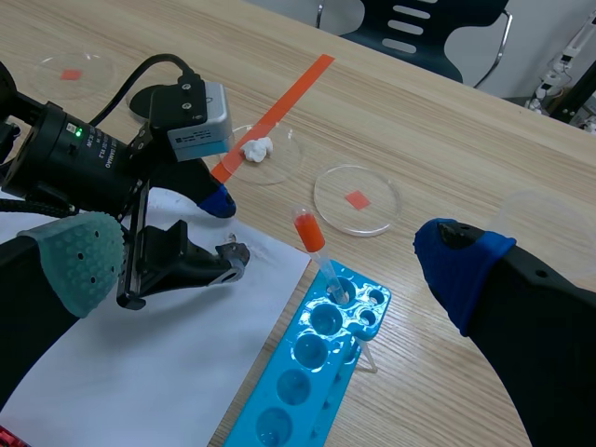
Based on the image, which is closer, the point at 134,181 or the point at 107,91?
the point at 134,181

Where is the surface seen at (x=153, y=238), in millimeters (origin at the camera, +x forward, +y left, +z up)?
(225, 93, -11)

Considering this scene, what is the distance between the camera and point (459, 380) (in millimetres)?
288

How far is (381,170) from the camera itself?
411 millimetres

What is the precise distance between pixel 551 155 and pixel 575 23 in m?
1.085

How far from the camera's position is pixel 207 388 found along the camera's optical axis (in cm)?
25.8

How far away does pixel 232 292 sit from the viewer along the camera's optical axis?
0.303 metres

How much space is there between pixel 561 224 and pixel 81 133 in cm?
45.8

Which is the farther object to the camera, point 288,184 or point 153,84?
point 153,84

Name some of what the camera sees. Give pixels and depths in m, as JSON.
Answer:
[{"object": "white mineral", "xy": [256, 148], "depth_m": 0.382}, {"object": "blue rack", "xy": [307, 373], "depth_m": 0.261}]

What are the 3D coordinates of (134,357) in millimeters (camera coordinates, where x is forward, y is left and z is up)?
(264, 124, -99)

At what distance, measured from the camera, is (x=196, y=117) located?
19.7 cm

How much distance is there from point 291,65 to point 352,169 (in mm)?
201

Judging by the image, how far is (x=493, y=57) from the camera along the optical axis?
1336 mm

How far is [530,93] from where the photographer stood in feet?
4.655

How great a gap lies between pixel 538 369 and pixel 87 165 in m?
0.228

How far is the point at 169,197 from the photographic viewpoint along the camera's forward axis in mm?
348
